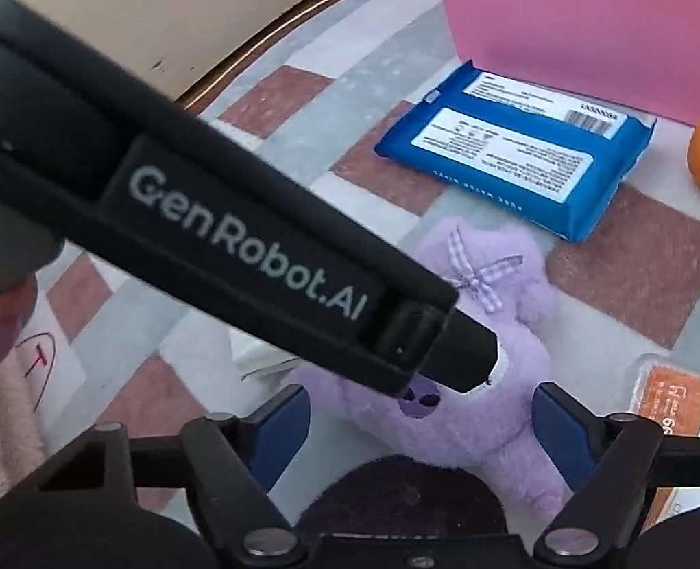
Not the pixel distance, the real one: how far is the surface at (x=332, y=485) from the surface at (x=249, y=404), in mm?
55 mm.
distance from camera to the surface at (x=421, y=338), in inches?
3.0 in.
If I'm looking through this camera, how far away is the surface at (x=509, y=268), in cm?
17.4 cm.
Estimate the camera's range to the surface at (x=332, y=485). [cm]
18.9 cm.
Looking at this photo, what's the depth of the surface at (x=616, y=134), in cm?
20.3 cm.
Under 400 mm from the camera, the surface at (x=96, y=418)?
Yes.
